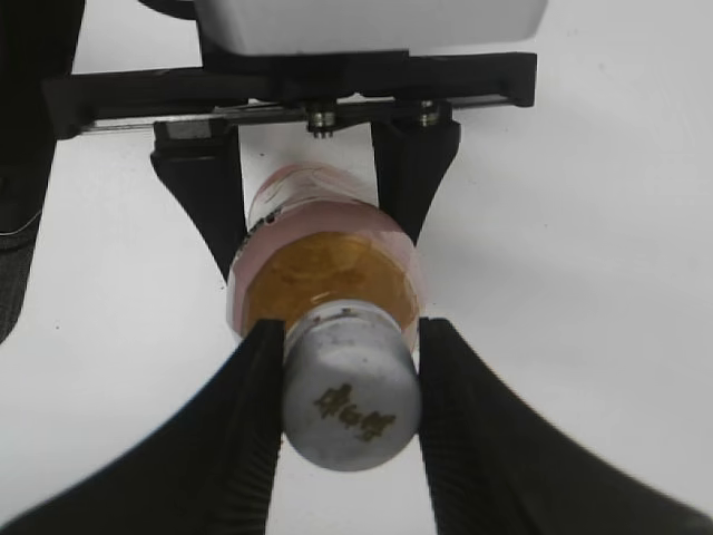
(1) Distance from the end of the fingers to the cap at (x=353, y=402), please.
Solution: 1.8 cm
